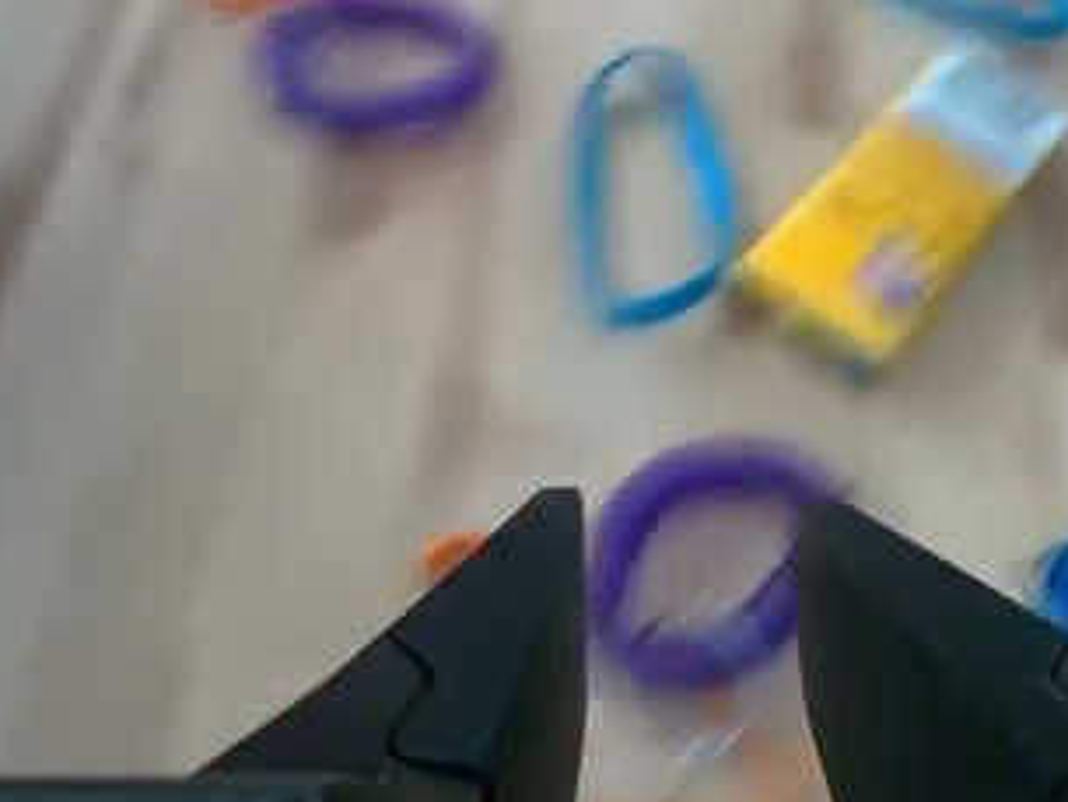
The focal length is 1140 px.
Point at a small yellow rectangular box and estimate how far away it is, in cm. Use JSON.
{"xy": [898, 211], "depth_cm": 24.7}
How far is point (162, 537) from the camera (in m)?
0.208
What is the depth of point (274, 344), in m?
0.231
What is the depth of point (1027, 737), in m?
0.062
